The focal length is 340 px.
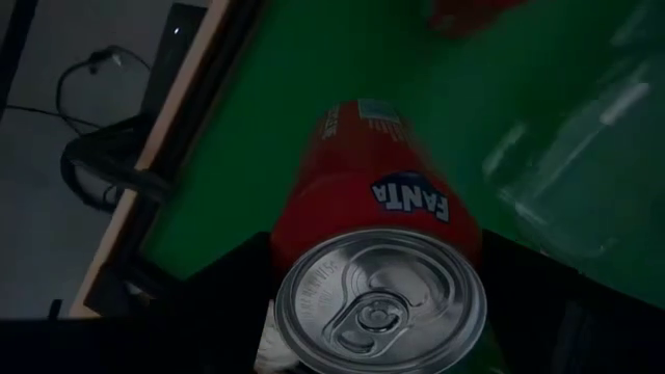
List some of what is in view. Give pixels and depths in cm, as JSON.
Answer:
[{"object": "red soda can", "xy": [376, 272], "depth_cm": 8.3}]

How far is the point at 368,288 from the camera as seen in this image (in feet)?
0.277

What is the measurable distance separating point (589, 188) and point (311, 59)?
28.1cm

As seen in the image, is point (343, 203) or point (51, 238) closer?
point (343, 203)

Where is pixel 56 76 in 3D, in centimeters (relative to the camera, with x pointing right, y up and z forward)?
(-107.0, 43.7, 127.9)

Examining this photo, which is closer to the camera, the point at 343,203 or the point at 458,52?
the point at 343,203

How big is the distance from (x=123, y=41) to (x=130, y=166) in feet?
3.869

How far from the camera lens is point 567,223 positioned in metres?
0.316

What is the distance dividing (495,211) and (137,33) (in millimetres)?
1366

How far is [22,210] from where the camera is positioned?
1496 millimetres

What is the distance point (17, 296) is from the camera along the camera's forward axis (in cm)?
162.6

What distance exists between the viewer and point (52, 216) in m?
1.488

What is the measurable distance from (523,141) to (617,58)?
96 millimetres

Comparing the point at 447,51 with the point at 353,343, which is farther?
the point at 447,51

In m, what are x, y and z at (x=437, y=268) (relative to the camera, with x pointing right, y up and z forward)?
(0.025, -0.019, 0.082)

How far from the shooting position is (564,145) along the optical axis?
29.9 cm

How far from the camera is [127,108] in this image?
1.296 m

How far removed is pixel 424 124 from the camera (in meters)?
0.309
